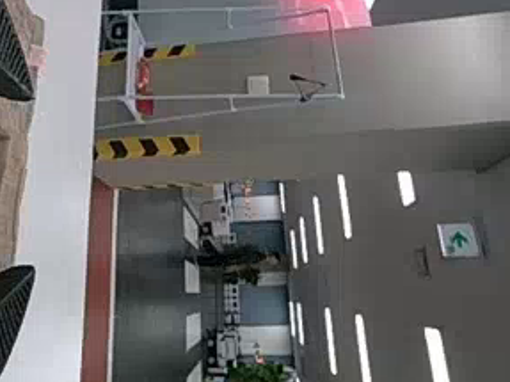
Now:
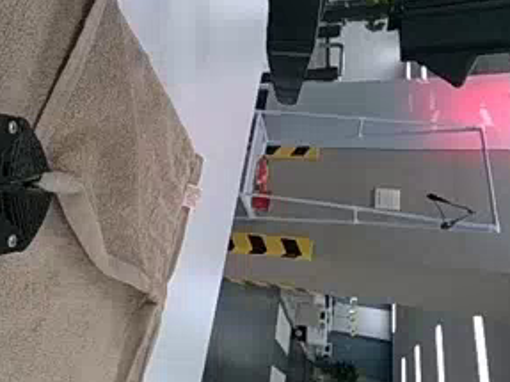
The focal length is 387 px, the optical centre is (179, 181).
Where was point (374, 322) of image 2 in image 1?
[267, 207]
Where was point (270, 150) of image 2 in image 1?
[148, 52]
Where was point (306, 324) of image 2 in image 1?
[210, 220]
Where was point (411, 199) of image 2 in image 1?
[277, 83]
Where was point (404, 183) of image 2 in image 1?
[270, 69]
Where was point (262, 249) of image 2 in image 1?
[154, 150]
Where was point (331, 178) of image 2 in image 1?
[208, 73]
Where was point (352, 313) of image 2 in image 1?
[248, 203]
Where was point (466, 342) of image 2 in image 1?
[335, 204]
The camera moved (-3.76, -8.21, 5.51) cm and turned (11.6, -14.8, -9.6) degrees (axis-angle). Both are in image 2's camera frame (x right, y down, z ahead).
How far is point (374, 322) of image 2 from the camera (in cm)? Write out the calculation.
Same point in image 1: (267, 207)
Lens distortion: small
Corrected for the turn = (267, 207) rotated by (-11.6, 14.8, 9.6) degrees = (374, 321)
Parallax in y = 321 - 322 = -1 px, too small to triangulate
Estimated depth ≈ 1260.4 cm
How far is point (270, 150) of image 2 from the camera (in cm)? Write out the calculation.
Same point in image 1: (148, 52)
Lens distortion: small
Corrected for the turn = (148, 52) rotated by (-11.6, 14.8, 9.6) degrees = (263, 138)
Parallax in y = 138 - 150 = -12 px
Pixels from centre = 138 - 181 = -43 px
Depth = (focal length × move down - pixels from centre × move ahead) / parallax = (387 × (-8.21) - (-43) × 5.51) / (-12) = (-3177.27 - (-236.93)) / (-12) = -2940.34 / (-12) = 245.0 cm
